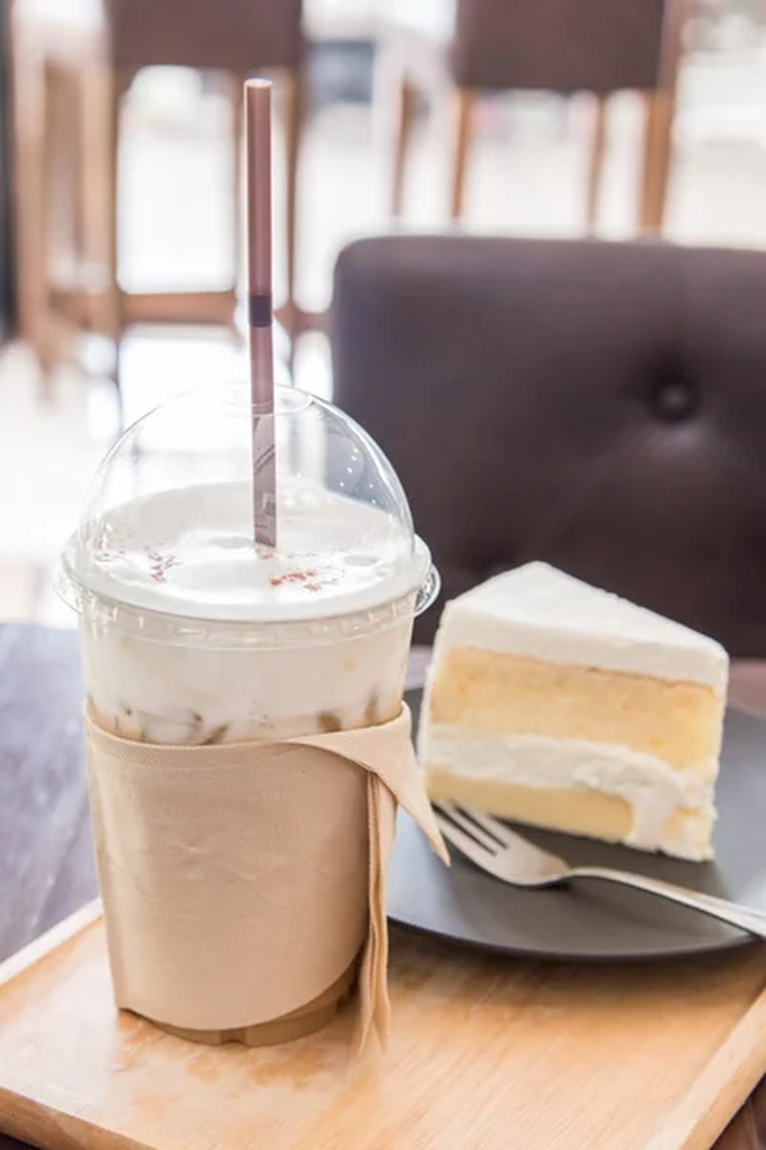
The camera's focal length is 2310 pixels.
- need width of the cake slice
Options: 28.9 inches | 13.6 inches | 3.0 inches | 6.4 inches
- 3.0 inches
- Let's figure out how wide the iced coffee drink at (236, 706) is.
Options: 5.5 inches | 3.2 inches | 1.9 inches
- 3.2 inches
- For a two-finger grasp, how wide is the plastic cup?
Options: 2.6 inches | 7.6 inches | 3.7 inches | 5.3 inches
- 3.7 inches
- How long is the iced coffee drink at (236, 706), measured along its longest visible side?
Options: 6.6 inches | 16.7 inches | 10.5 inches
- 6.6 inches
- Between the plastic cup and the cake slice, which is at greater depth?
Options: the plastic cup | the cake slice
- the cake slice
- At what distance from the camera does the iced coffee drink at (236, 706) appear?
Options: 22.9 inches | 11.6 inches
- 22.9 inches
